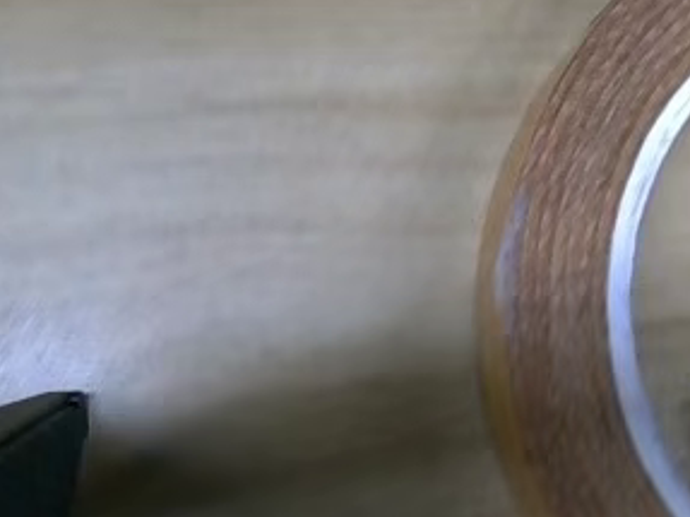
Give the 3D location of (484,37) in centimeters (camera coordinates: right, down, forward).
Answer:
(1.7, -2.7, 12.0)

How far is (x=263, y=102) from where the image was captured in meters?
0.113

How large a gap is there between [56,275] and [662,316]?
0.239ft

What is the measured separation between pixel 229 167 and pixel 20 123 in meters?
0.024

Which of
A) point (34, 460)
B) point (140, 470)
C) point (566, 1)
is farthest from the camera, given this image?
point (566, 1)

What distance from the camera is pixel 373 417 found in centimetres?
10.8

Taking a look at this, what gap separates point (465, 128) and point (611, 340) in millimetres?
31

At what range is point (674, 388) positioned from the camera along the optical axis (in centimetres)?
11.6

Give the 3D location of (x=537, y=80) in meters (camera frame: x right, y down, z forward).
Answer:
(0.024, -0.022, 0.120)

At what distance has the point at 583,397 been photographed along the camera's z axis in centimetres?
10.8

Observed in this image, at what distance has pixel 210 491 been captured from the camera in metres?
0.104

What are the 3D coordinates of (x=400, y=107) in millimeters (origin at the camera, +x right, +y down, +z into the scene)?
(7, -18, 116)

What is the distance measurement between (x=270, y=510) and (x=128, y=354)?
0.078 ft

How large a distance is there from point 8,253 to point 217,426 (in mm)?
30

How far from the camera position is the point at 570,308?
0.109 meters

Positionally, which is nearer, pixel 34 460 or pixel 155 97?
pixel 34 460

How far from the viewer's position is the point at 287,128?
113mm

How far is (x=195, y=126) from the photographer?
0.111 m

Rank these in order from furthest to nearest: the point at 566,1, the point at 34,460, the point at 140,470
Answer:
the point at 566,1 > the point at 140,470 > the point at 34,460

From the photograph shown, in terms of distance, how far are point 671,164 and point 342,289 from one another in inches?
1.78

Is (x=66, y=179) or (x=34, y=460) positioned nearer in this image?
(x=34, y=460)

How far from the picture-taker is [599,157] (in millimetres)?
113

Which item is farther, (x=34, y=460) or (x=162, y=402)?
(x=162, y=402)
